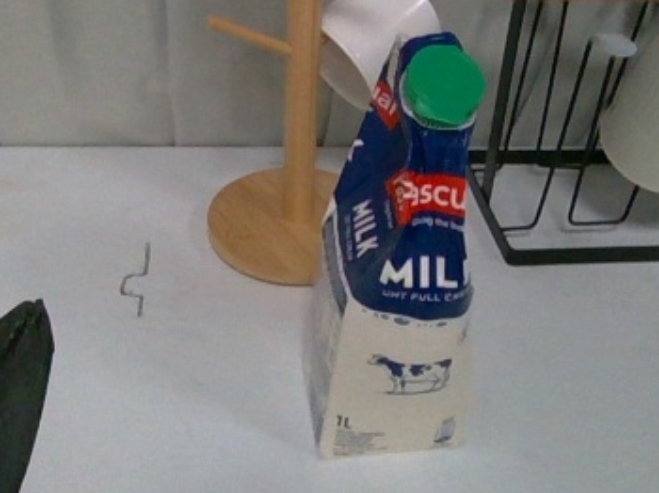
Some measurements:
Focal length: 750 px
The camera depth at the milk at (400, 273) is 0.30 metres.
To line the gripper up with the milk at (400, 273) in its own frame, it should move 0.04 metres right and 0.12 metres down.
